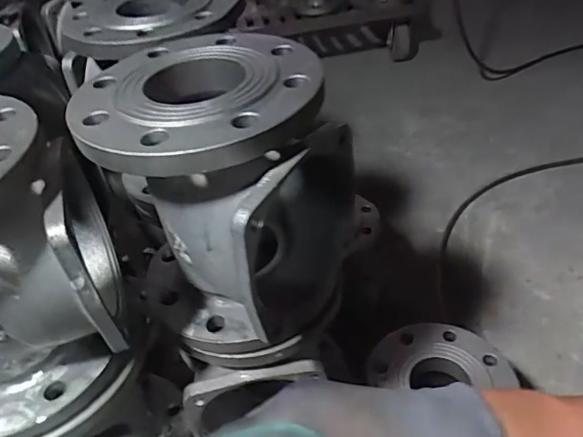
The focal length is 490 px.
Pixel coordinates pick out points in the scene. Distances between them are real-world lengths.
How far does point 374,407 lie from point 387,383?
0.437 m

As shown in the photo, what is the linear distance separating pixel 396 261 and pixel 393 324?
0.428ft

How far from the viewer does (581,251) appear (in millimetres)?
1101

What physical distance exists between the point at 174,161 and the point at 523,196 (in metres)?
1.145

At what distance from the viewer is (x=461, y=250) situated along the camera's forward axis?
1.132 meters

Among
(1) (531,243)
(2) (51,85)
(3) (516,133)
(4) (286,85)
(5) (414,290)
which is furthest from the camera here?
(3) (516,133)

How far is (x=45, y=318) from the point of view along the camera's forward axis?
1.203ft

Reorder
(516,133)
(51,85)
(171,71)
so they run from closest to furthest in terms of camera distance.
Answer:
(171,71) < (51,85) < (516,133)

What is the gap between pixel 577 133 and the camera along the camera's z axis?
1.541m

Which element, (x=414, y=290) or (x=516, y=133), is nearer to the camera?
(x=414, y=290)

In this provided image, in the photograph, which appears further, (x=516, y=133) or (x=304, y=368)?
(x=516, y=133)

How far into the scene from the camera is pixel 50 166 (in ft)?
1.230

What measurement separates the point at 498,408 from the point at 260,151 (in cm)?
20.9

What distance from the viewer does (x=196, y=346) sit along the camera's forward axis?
1.506 ft

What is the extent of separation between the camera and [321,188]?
1.410 ft

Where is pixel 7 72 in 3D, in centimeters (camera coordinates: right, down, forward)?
(-31.2, -16.1, 54.0)

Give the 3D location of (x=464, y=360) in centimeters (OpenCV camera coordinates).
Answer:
(24.1, 19.8, 68.7)

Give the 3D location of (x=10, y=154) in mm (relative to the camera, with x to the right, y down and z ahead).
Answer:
(-191, -44, 334)

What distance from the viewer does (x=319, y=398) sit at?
0.259m

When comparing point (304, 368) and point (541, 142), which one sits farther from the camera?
point (541, 142)

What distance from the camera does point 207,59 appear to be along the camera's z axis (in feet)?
1.364

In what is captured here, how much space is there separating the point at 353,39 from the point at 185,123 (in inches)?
54.11

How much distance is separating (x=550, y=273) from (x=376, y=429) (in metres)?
0.981
